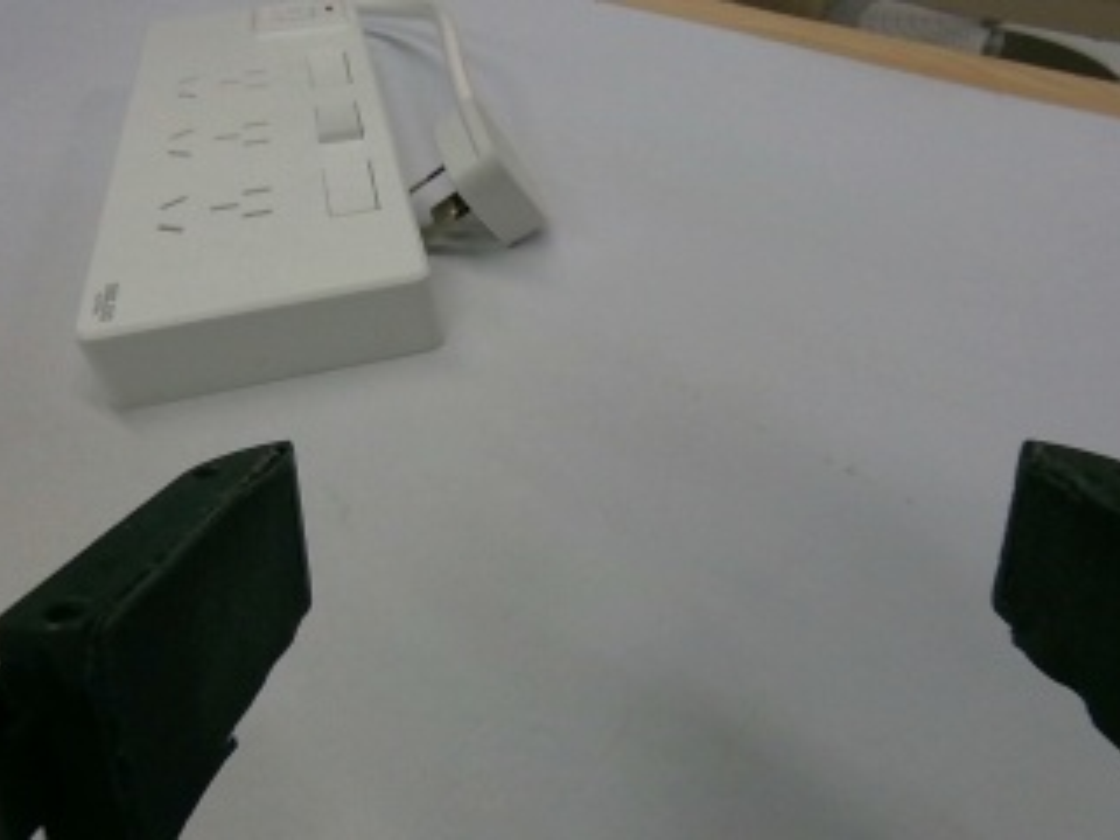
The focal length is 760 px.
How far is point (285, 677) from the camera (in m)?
0.14
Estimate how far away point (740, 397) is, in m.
0.20
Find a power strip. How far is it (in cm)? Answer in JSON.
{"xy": [257, 285], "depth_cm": 19.0}
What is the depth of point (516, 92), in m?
0.32
